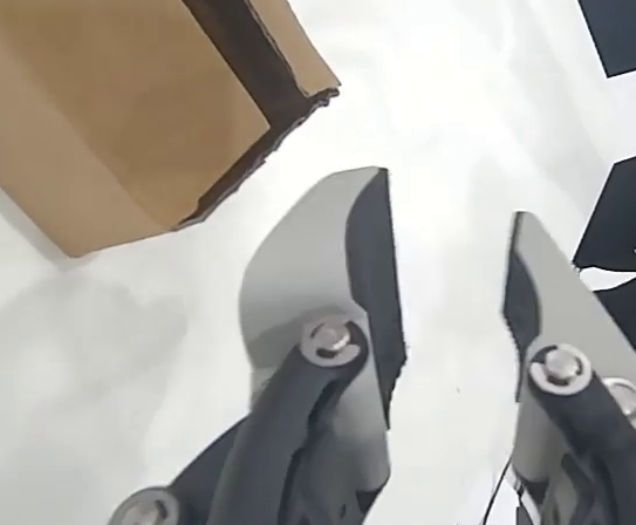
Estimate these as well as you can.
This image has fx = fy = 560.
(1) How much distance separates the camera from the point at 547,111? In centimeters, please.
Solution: 45.2 cm
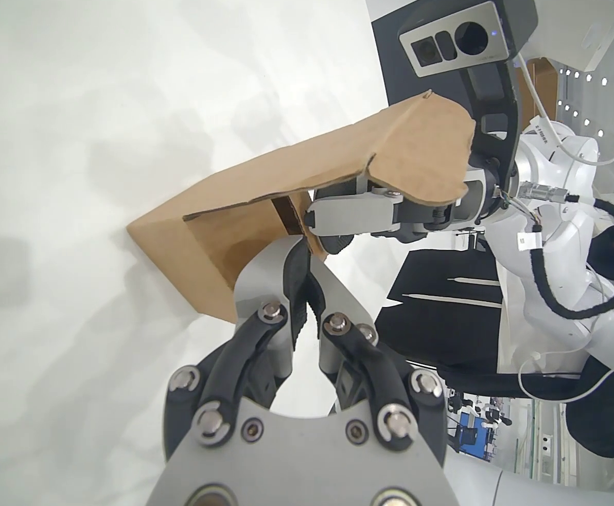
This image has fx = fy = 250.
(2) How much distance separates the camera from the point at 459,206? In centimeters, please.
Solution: 15.8 cm
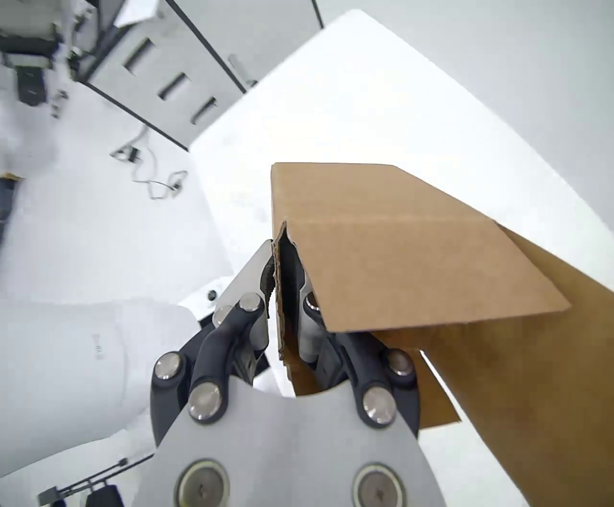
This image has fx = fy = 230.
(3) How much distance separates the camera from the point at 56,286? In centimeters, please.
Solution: 199.6 cm
